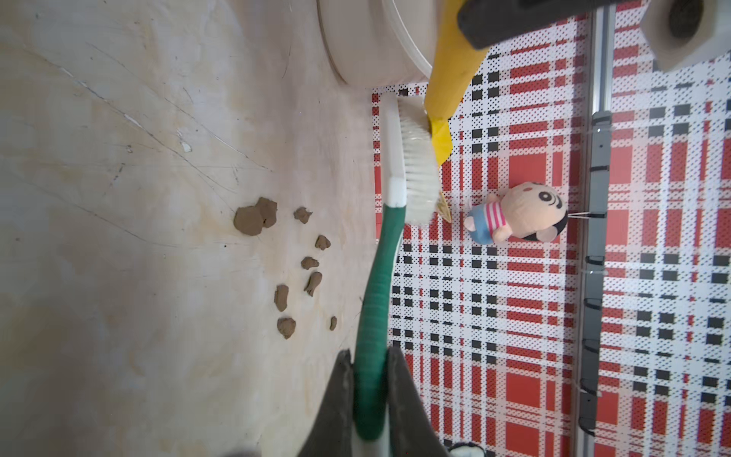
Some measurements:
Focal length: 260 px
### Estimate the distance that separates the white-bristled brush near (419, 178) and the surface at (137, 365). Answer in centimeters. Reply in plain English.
approx 19.5 centimetres

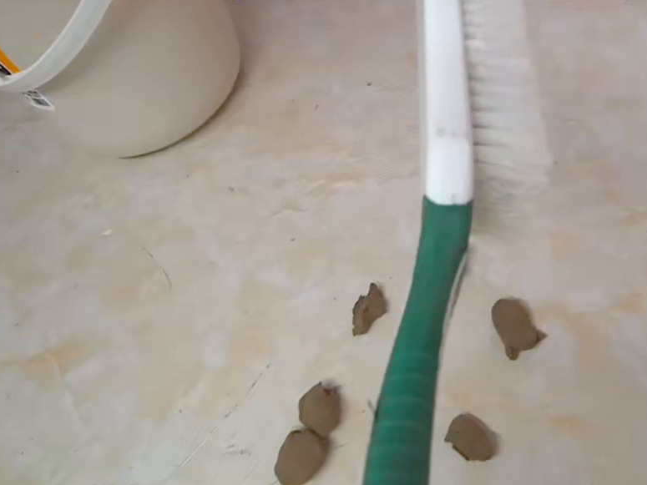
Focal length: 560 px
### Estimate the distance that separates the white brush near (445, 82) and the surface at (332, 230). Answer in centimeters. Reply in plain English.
approx 26.3 centimetres

